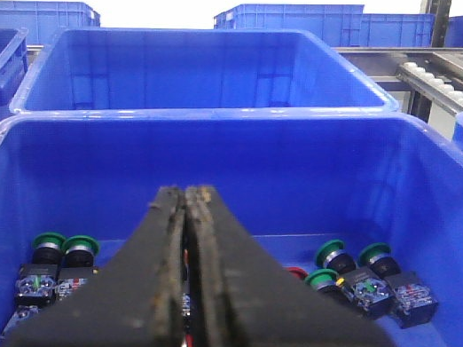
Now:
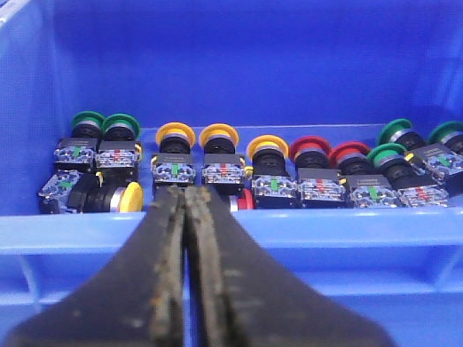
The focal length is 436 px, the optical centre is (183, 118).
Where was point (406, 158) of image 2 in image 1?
[338, 283]
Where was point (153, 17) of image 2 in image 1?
[113, 147]
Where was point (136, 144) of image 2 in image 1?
[94, 269]
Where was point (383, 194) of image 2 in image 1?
hidden
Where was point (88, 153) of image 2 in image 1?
[48, 284]
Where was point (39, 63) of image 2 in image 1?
[3, 201]
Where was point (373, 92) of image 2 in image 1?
[312, 207]
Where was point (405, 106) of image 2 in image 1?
[340, 218]
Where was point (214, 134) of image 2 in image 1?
hidden
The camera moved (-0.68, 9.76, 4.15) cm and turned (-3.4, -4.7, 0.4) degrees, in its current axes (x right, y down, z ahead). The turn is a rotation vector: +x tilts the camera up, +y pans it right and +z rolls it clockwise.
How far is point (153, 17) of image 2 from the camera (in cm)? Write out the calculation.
In image 1: (113, 147)
Lens distortion: small
Without the rotation = (113, 147) rotated by (3.4, 4.7, -0.4) degrees = (150, 121)
Parallax in y = 121 - 17 = 104 px
Pixels from centre = 121 - 118 = 3 px
Depth = (focal length * move down - pixels from centre * move ahead) / parallax = (436 * 9.76 - 3 * 4.15) / 104 = (4255.36 - 12.45) / 104 = 4242.91 / 104 = 40.8 cm
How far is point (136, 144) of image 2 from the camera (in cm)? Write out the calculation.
In image 1: (94, 269)
Lens distortion: small
Without the rotation = (94, 269) rotated by (3.4, 4.7, -0.4) degrees = (133, 239)
Parallax in y = 239 - 144 = 95 px
Pixels from centre = 239 - 118 = 121 px
Depth = (focal length * move down - pixels from centre * move ahead) / parallax = (436 * 9.76 - 121 * 4.15) / 95 = (4255.36 - 502.15) / 95 = 3753.21 / 95 = 39.5 cm
